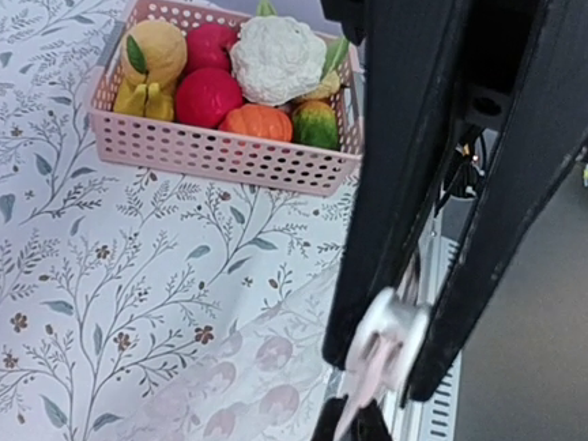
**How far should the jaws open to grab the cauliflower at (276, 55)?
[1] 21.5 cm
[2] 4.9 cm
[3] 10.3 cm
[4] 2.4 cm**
3

